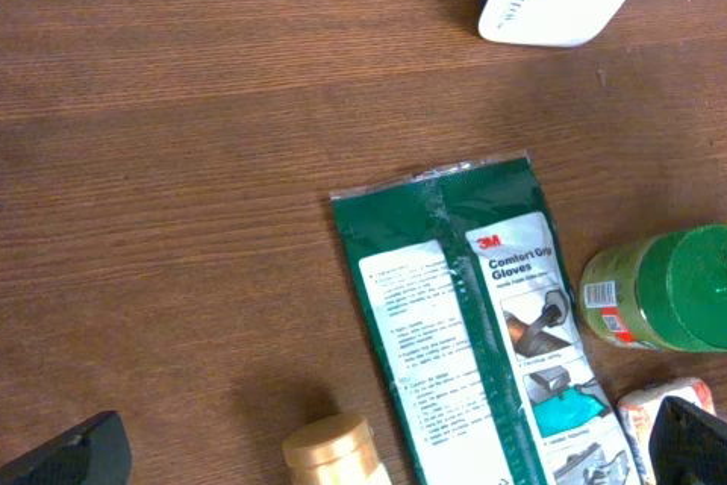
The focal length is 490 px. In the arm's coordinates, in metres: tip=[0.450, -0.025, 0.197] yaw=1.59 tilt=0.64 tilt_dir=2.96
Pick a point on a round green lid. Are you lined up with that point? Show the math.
Round green lid: at (705, 279)
Spot straight below the gripper: (325, 376)
Gap right in the picture ≈ 0.190 m
Gap up in the picture ≈ 0.053 m
Picture right, in the arm's axes = (cos(yaw), sin(yaw)) = (cos(1.59), sin(1.59)) = (-0.019, 1.000)
Picture up, in the arm's axes = (-sin(yaw), cos(yaw)) = (-1.000, -0.019)
Move = gap right × picture right + gap up × picture up = 0.190 × (-0.019, 1.000) + 0.053 × (-1.000, -0.019) = (-0.057, 0.189) m
Goal = tip + move = (0.450, -0.025) + (-0.057, 0.189) = (0.393, 0.164) m
Distance to move = √((-0.057)² + 0.189²) = 0.197 m
Lined up (within 0.02 m)? 0.197 ≥ 0.02, so no
